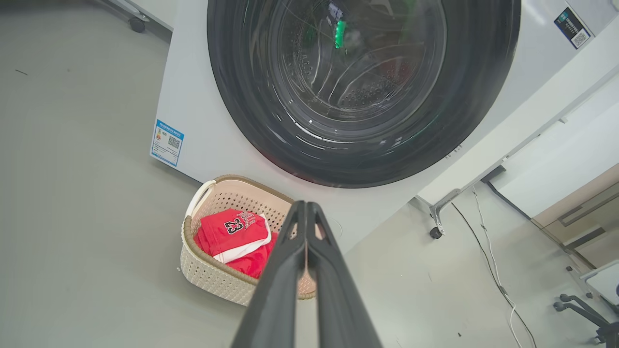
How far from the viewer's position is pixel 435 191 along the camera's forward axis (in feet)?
3.679

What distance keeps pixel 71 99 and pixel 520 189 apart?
334.5 cm

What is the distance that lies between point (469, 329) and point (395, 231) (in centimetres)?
38.5

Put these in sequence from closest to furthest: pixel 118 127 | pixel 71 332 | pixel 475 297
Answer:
pixel 71 332 < pixel 118 127 < pixel 475 297

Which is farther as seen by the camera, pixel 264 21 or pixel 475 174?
pixel 475 174

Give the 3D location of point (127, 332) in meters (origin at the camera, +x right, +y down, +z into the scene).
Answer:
(-0.281, 0.228, 0.345)

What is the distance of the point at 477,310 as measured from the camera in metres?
0.863

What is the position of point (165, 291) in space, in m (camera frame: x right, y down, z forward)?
(-0.259, 0.193, 0.411)

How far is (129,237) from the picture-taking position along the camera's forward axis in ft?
1.412

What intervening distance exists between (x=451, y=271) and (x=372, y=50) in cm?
92.6

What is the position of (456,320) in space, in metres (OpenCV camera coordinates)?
(0.464, 0.437, 0.737)

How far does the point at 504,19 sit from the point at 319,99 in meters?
0.299

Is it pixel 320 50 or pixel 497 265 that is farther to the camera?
pixel 497 265

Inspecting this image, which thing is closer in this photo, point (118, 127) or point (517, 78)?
point (517, 78)

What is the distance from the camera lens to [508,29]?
0.319m

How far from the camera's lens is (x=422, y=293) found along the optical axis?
2.429 feet

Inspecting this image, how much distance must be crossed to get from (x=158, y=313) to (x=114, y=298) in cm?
7.2

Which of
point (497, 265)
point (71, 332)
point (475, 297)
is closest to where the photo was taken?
point (71, 332)

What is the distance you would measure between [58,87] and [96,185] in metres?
0.314

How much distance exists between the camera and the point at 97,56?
68.1cm

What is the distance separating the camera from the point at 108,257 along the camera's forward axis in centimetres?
39.0

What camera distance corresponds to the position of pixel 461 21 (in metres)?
0.337

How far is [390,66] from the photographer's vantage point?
0.413 meters
